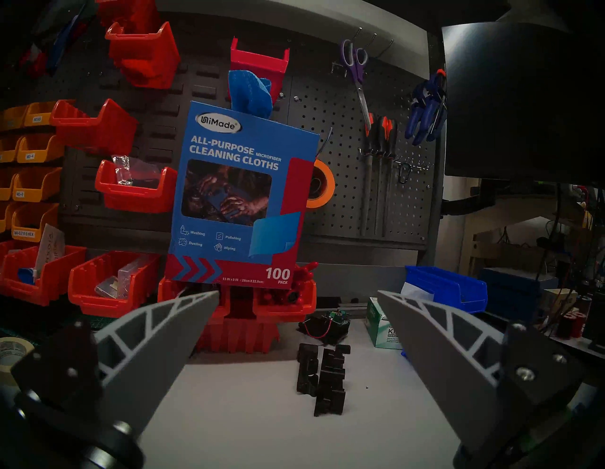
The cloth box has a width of 17.6 cm.
